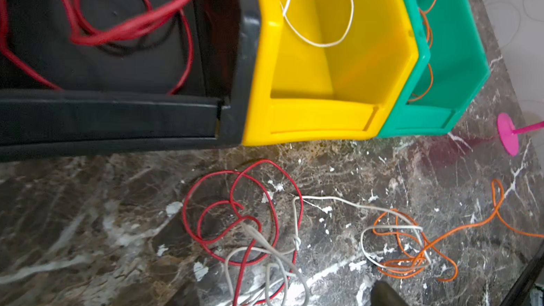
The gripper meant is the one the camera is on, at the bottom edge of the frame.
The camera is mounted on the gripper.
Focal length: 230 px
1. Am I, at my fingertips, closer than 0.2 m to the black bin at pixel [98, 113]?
yes
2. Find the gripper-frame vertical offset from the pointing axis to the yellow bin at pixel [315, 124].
up by 0.037 m
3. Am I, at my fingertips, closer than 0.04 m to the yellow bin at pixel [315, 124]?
no
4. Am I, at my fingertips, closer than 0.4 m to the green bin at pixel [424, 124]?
yes
